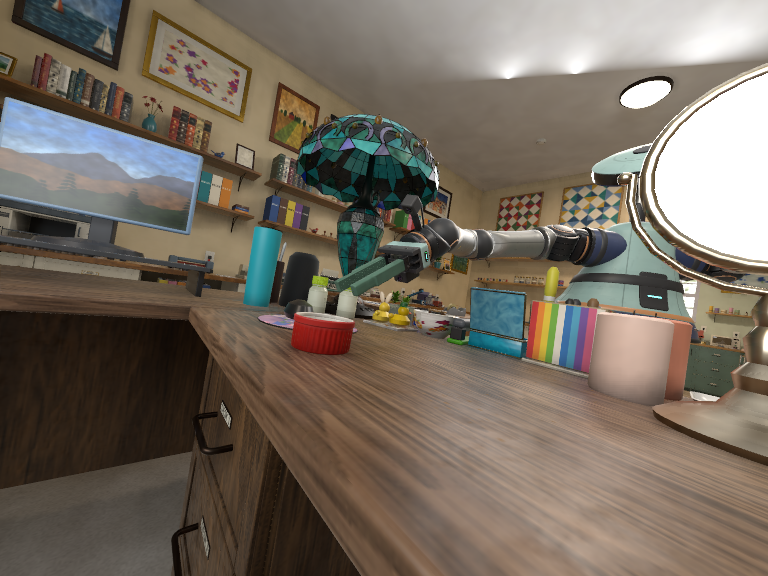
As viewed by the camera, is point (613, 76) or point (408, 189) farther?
point (613, 76)

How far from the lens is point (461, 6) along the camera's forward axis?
2110 millimetres

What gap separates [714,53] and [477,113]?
5.931ft

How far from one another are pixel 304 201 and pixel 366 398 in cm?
322.1

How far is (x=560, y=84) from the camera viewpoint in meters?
2.661

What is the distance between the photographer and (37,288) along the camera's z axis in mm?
545

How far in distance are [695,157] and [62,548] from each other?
1.654 meters

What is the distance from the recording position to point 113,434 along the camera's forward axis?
1013 mm

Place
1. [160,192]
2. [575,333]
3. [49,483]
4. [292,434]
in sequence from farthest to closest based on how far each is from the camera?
1. [49,483]
2. [160,192]
3. [575,333]
4. [292,434]

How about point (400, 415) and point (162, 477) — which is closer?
point (400, 415)

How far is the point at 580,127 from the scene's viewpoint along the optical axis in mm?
3195

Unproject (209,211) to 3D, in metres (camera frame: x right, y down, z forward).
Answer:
(-1.593, -0.698, 2.608)

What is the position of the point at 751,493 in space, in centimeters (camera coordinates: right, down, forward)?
(25.3, 14.1, 19.6)

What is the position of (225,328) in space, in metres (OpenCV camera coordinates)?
(-0.254, 0.065, 0.458)

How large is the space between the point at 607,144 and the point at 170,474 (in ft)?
15.972

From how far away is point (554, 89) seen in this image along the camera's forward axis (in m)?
2.729

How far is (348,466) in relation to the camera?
0.507ft

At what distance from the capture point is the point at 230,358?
330mm

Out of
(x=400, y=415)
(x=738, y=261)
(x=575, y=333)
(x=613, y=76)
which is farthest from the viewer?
(x=613, y=76)

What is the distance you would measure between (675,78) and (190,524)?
13.327 ft

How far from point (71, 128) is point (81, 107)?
1.800 m

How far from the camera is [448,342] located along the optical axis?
71.8 centimetres

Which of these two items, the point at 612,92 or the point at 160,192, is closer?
the point at 160,192
